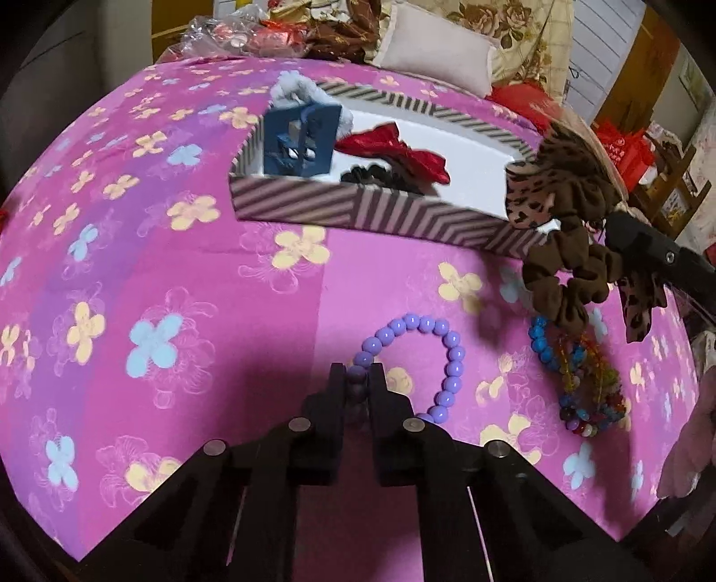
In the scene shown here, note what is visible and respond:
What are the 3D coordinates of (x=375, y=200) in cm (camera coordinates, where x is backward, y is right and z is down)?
(-15.6, 1.0, -6.0)

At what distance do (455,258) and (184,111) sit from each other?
0.39 metres

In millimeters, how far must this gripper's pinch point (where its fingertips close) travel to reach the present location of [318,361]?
20

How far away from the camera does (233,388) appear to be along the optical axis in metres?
0.12

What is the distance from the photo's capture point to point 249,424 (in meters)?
0.11

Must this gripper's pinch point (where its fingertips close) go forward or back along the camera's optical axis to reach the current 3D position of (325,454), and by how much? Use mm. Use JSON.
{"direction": "back", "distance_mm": 61}

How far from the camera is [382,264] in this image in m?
0.17

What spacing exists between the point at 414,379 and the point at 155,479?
14.5 cm

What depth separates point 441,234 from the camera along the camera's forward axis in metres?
0.18

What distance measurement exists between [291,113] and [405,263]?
12.4 centimetres

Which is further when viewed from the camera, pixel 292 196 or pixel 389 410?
pixel 292 196

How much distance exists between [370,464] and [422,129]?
1.153ft

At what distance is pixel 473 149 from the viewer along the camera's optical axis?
0.30 meters

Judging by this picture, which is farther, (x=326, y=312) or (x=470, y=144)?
(x=470, y=144)

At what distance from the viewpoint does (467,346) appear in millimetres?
154

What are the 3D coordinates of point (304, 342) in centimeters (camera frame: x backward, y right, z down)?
(-13.8, -2.7, 2.1)

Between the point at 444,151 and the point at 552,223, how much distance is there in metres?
0.15

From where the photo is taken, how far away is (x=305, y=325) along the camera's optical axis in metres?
0.14

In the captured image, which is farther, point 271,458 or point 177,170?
point 177,170

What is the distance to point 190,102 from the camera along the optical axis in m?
0.27

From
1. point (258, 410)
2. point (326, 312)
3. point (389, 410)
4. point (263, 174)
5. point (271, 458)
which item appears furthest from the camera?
point (263, 174)

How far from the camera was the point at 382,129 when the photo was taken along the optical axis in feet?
0.75

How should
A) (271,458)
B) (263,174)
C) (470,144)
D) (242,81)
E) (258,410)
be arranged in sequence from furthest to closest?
(242,81), (470,144), (263,174), (258,410), (271,458)

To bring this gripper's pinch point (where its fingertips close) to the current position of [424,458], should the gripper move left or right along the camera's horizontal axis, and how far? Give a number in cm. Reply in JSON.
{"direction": "right", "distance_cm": 1.8}

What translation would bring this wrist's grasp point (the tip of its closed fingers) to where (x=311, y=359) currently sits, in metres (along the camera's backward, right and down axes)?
(-0.003, -0.023, -0.006)

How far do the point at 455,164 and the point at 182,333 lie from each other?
0.29 meters

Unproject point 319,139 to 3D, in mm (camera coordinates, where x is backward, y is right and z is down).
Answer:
(-168, -27, -113)
